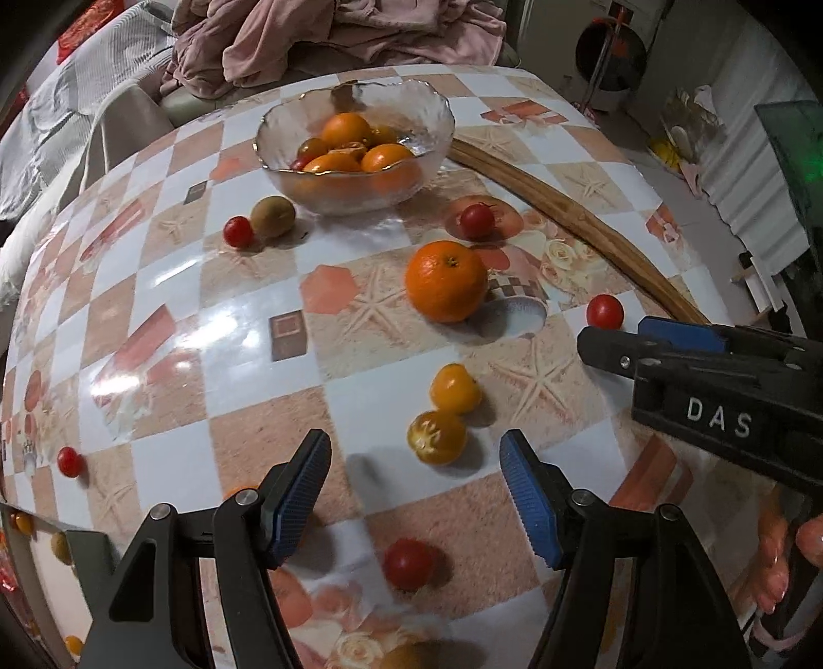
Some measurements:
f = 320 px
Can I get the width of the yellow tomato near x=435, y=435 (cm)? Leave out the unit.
2.3
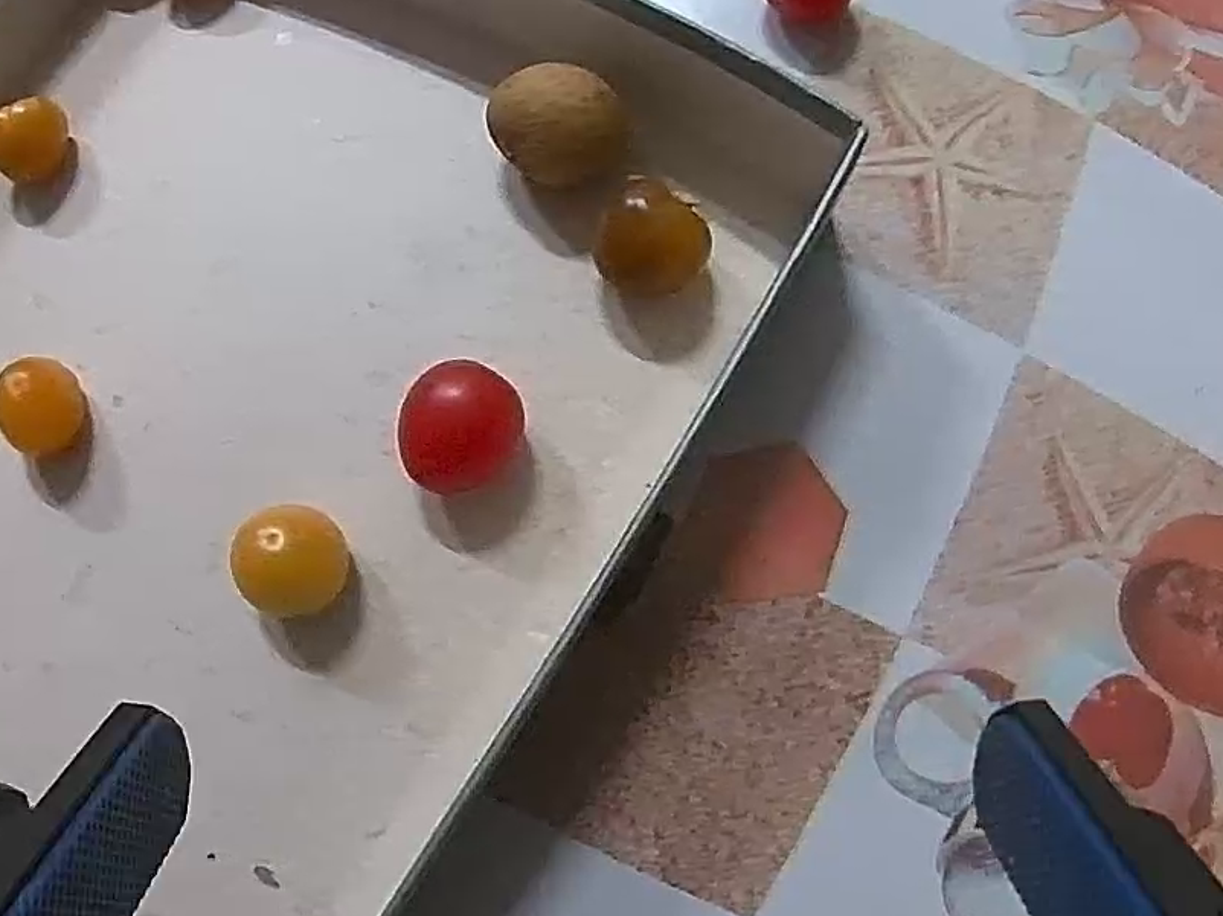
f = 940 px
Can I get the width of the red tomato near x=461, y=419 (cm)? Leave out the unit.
2.2
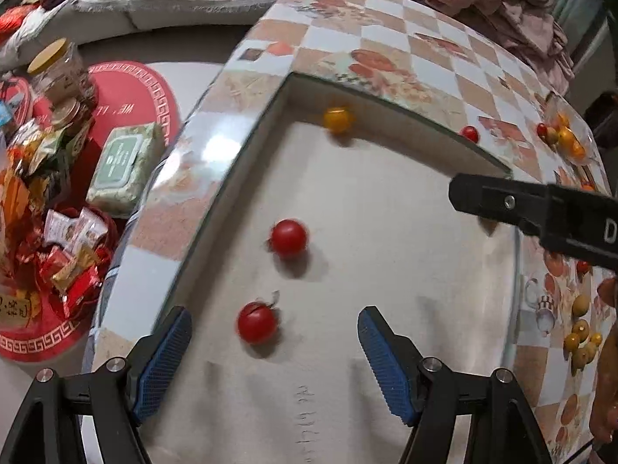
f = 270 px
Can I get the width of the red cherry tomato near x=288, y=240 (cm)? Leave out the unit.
2.2
